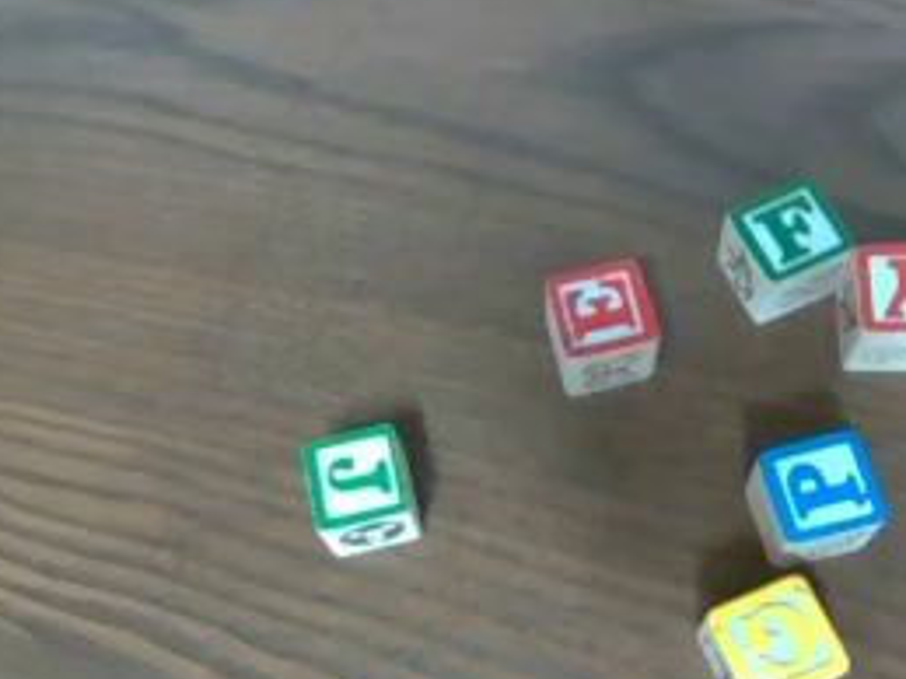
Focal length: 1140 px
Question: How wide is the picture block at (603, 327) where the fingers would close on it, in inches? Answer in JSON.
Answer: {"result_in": 1.3}

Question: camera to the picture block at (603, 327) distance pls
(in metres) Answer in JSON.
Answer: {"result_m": 0.358}

